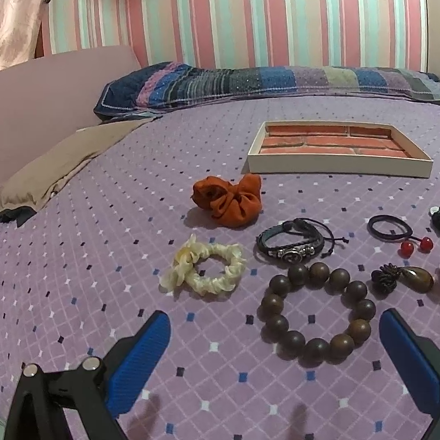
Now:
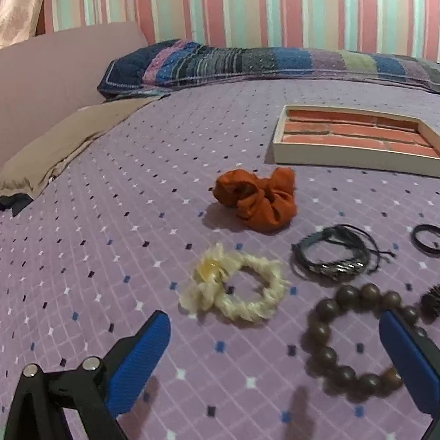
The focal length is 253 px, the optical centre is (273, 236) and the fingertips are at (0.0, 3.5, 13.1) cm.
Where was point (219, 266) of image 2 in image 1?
[190, 250]
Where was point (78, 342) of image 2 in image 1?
[75, 322]
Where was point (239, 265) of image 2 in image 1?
[207, 249]
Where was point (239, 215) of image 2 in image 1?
[213, 216]
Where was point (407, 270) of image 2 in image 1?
[361, 254]
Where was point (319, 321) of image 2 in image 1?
[273, 294]
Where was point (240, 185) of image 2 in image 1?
[211, 189]
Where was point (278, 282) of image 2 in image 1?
[236, 261]
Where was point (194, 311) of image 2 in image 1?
[171, 289]
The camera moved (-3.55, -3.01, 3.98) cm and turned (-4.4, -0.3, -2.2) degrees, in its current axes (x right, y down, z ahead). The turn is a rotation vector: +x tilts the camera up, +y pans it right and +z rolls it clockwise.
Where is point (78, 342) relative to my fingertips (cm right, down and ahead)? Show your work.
Match in image 1: (75, 322)
Lens distortion: too large to triangulate
Depth ≈ 16.7 cm
Right of the camera ≈ -18.1 cm
Down from the camera ≈ 9.8 cm
From the fingertips = (right, down, depth) - fingertips = (-18.1, 9.8, 16.7) - (0.0, 3.5, 13.1) = (-18.1, 6.3, 3.6) cm
Between the fingers? no
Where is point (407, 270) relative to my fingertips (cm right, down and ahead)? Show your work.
Match in image 1: (361, 254)
Lens distortion: too large to triangulate
Depth ≈ 22.0 cm
Right of the camera ≈ 13.1 cm
Down from the camera ≈ 3.3 cm
From the fingertips = (right, down, depth) - fingertips = (13.1, 3.3, 22.0) - (0.0, 3.5, 13.1) = (13.1, -0.2, 8.9) cm
Between the fingers? no
